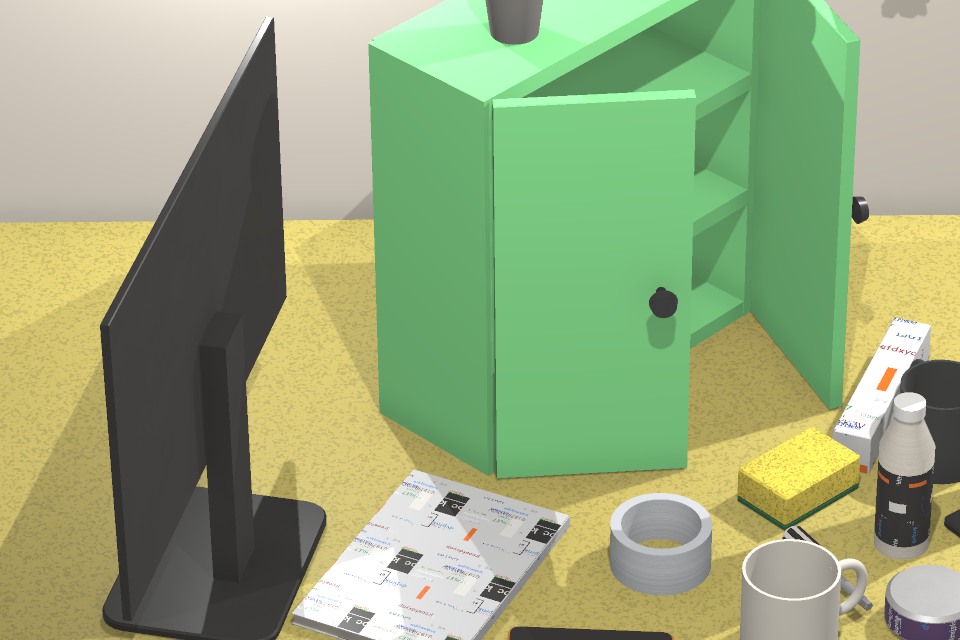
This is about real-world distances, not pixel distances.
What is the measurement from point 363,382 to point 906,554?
1.967ft

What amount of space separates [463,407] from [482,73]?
364 mm

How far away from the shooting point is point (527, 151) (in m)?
3.751

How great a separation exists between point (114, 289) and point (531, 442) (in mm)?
547

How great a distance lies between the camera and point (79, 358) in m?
4.142

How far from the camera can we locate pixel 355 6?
4.196 meters

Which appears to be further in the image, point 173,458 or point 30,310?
point 30,310

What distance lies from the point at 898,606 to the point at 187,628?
2.157 feet

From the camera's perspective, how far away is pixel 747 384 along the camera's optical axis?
4.093 meters

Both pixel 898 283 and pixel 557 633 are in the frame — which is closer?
pixel 557 633

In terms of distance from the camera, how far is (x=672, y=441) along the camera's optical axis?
3.955m

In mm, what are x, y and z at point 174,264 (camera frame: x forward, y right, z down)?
(3565, -268, -49)

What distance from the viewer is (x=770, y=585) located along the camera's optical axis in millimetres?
3766

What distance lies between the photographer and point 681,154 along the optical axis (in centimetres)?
376.6

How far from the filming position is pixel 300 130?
4282mm

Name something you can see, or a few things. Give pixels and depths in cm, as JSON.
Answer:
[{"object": "monitor", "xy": [196, 392], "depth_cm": 369.1}, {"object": "box", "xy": [881, 390], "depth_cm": 400.9}]

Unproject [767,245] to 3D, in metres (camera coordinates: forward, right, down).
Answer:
(4.109, 0.291, -0.075)

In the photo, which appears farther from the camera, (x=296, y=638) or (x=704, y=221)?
(x=704, y=221)
